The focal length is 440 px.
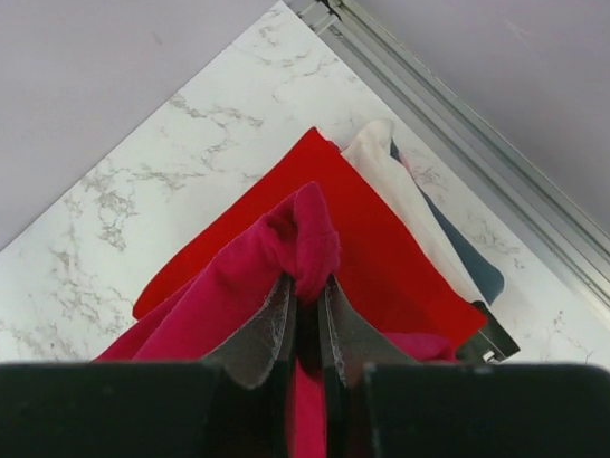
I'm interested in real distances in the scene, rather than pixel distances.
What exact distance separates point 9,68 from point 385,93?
0.410m

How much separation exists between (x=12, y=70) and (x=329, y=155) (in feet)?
1.161

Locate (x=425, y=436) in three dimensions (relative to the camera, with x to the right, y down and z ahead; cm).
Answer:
(0.8, 1.5, 3.1)

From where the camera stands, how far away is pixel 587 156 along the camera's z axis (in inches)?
14.33

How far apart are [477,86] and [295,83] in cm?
21.6

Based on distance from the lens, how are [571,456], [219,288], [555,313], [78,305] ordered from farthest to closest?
[78,305], [555,313], [219,288], [571,456]

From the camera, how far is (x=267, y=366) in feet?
0.246

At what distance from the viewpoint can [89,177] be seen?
613 mm

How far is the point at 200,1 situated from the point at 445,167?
34.5cm

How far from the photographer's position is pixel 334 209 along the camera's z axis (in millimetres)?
345

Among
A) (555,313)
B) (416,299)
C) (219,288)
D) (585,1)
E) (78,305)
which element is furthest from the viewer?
(78,305)

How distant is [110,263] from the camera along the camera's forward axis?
570 millimetres

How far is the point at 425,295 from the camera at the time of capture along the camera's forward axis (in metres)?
0.321

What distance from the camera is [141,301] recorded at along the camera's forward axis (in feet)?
1.361

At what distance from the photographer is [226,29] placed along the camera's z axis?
56.5 cm

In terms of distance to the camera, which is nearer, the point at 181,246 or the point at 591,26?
the point at 591,26

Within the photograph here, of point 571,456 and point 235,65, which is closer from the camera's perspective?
point 571,456

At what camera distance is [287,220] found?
0.445ft

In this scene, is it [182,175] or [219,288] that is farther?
[182,175]

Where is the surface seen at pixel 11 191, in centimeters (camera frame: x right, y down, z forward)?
(-38.1, -4.9, 56.9)

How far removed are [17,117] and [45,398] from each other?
1.875 feet

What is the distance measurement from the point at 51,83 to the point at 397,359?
21.25 inches

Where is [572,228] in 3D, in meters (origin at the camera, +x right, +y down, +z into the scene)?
(0.267, -0.001, 0.427)
